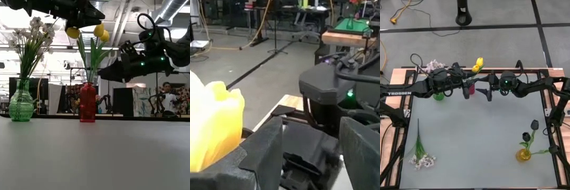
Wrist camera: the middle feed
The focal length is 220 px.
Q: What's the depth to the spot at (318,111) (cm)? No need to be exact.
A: ~26 cm
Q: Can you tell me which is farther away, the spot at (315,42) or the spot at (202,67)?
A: the spot at (315,42)
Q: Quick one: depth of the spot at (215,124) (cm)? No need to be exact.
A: ~10 cm
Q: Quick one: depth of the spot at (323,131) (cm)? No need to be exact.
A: ~27 cm
